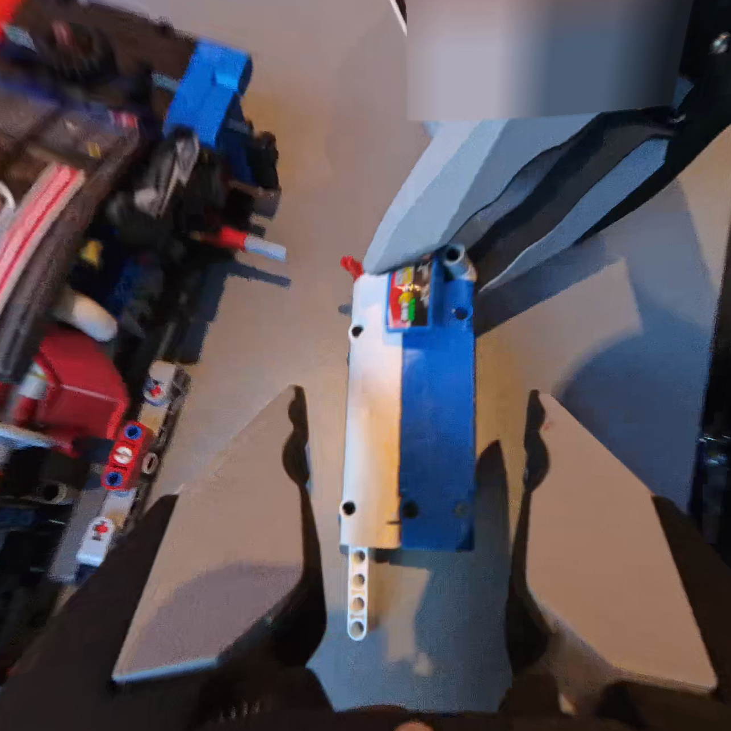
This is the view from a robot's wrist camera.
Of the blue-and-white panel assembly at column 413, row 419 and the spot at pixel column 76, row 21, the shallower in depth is the blue-and-white panel assembly at column 413, row 419.
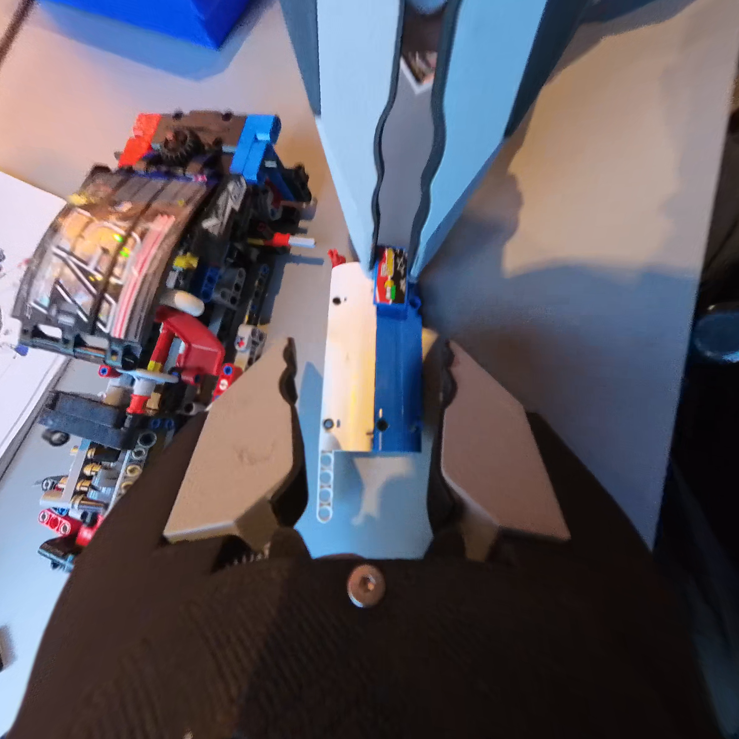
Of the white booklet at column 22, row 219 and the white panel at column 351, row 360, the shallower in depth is the white panel.
